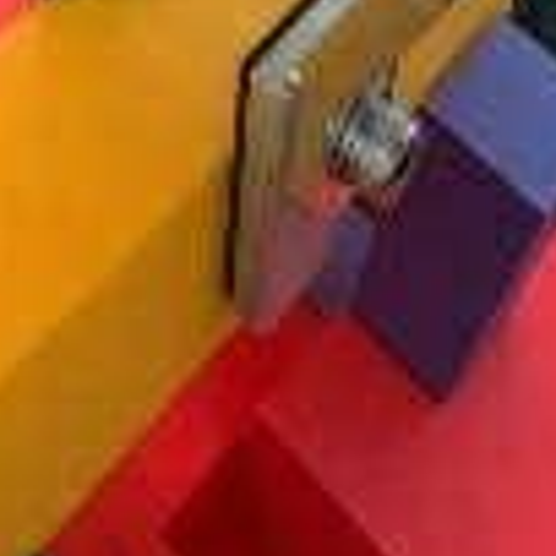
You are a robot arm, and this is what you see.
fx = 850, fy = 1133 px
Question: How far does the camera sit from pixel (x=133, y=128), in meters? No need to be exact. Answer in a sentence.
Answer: Seen from the camera, pixel (x=133, y=128) lies at a depth of 0.12 m.

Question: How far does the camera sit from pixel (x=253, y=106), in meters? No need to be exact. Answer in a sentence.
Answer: Seen from the camera, pixel (x=253, y=106) lies at a depth of 0.11 m.

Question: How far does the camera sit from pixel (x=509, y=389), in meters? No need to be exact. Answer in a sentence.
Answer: Seen from the camera, pixel (x=509, y=389) lies at a depth of 0.22 m.

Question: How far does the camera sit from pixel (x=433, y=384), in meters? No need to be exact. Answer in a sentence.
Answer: Seen from the camera, pixel (x=433, y=384) lies at a depth of 0.21 m.

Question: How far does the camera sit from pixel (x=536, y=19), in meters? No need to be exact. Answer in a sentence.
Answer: Seen from the camera, pixel (x=536, y=19) lies at a depth of 0.30 m.

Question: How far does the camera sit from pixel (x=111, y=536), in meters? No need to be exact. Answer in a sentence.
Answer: Seen from the camera, pixel (x=111, y=536) lies at a depth of 0.19 m.

